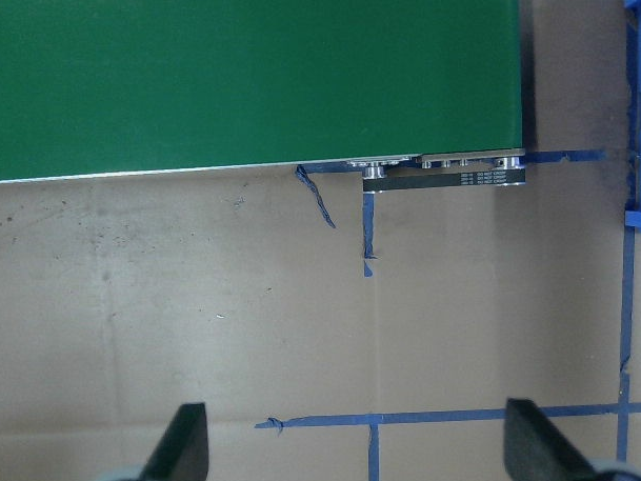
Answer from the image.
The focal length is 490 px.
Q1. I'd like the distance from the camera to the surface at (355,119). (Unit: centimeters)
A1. 37.0 cm

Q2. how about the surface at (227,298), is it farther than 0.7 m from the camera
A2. no

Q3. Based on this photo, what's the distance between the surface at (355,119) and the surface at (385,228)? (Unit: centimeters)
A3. 11.9 cm

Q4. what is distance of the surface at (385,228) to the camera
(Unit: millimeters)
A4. 451 mm

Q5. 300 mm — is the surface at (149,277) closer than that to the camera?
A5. no

